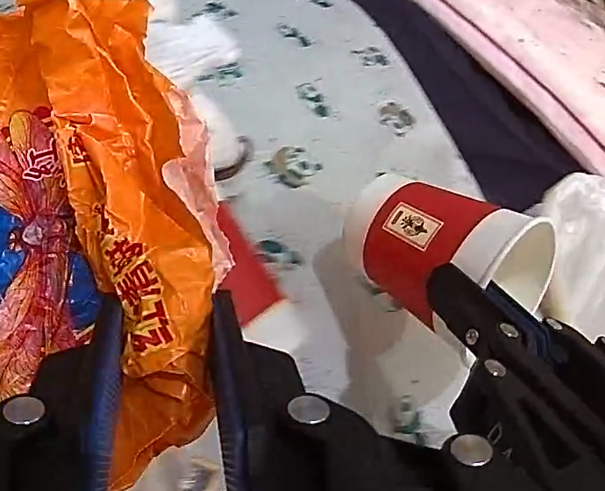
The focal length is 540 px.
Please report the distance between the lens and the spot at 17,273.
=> 13.2 centimetres
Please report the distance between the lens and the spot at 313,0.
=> 46.9 centimetres
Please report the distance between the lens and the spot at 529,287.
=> 23.8 centimetres
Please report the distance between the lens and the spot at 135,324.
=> 11.2 centimetres
